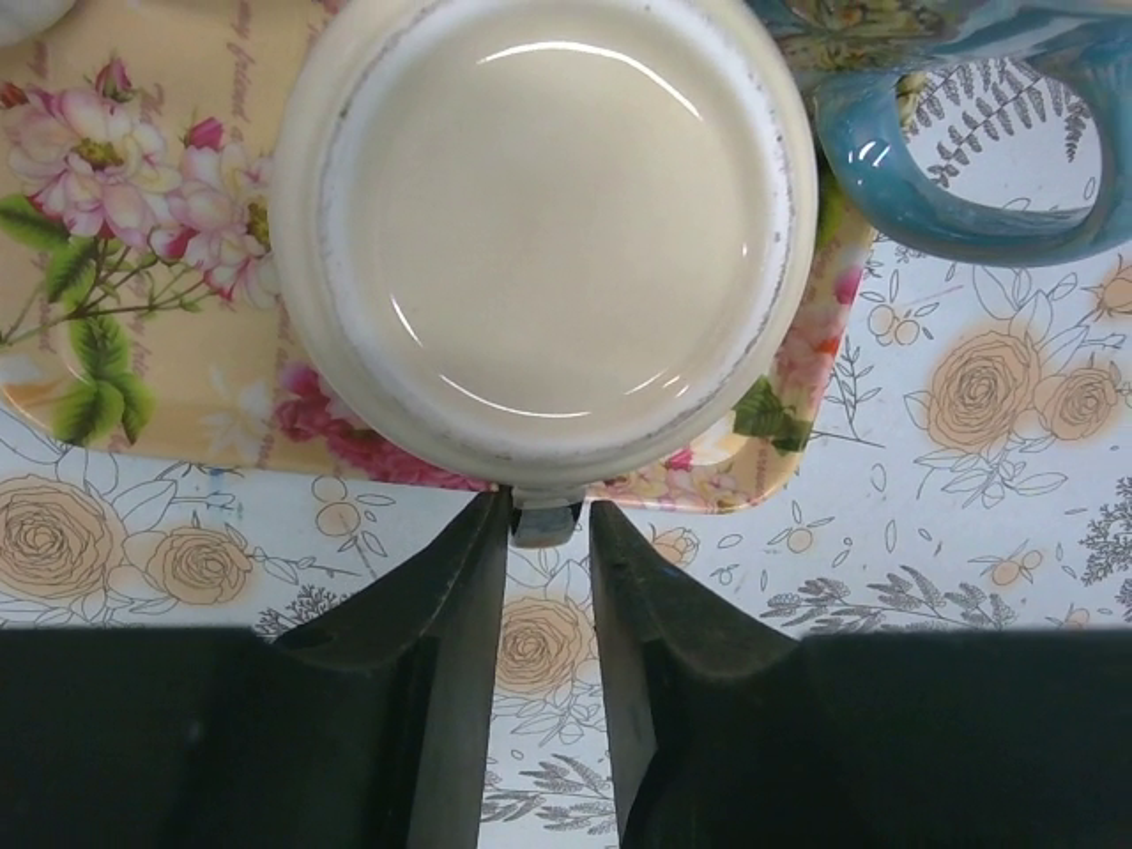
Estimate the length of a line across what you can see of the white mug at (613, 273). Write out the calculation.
Actual size ≈ 7.9 cm
Endpoints: (280, 273), (807, 273)
Size in pixels = 807 − 280 = 527 px
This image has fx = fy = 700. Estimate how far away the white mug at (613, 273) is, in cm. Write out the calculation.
Distance = focal length × actual size / size in pixels = 700 × 7.9 / 527 = 10.5 cm
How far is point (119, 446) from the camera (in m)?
0.171
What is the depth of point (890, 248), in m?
0.205
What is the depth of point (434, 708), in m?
0.072
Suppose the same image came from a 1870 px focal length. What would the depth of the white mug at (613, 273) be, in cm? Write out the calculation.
Distance = focal length × actual size / size in pixels = 1870 × 7.9 / 527 = 28.0 cm
